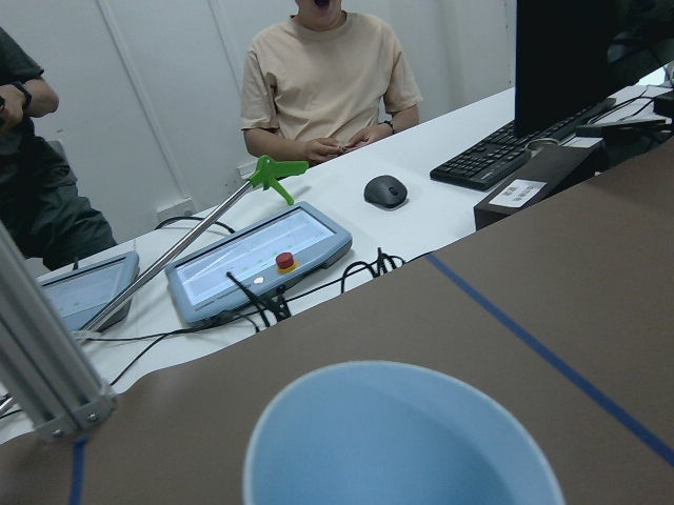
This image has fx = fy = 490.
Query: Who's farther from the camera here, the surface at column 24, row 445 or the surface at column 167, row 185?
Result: The surface at column 167, row 185.
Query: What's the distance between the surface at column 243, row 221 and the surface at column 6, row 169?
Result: 24.6 in.
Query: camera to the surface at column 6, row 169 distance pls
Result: 45.6 in.
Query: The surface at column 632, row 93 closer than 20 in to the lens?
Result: No.
